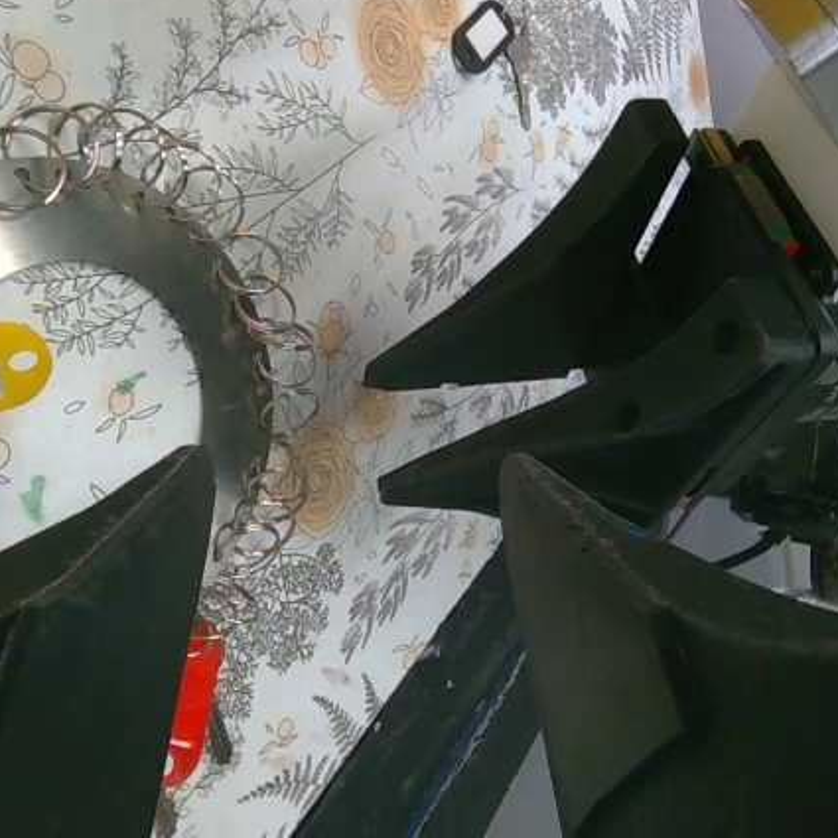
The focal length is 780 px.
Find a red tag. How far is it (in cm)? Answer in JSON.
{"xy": [204, 661], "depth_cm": 23.7}
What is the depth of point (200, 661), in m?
0.235
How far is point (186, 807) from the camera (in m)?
0.247
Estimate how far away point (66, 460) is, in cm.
21.1
